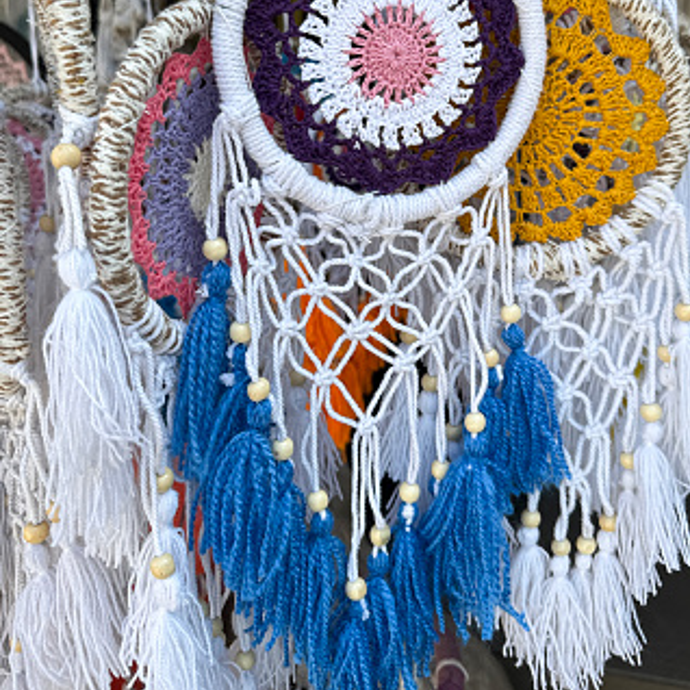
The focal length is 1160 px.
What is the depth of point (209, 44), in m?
0.56
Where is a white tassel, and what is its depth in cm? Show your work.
Position in the image: (90, 419)
Opposite edges: (77, 250), (107, 563)
Size in pixels = √((107 - 77)² + (563 - 250)²) = 314 px
True size ≈ 13.9 cm
Depth = focal length × true size / size in pixels = 1160 × 13.9 / 314 = 51.4 cm
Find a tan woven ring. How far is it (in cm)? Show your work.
Position in the image: (118, 170)
Opposite edges: (122, 322), (161, 14)
Size in pixels = √((161 - 122)² + (322 - 14)²) = 310 px
True size ≈ 14.0 cm
Depth = focal length × true size / size in pixels = 1160 × 14.0 / 310 = 52.4 cm
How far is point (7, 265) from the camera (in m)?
0.54
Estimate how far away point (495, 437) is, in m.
0.63
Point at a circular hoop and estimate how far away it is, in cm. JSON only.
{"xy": [248, 103], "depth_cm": 54.9}
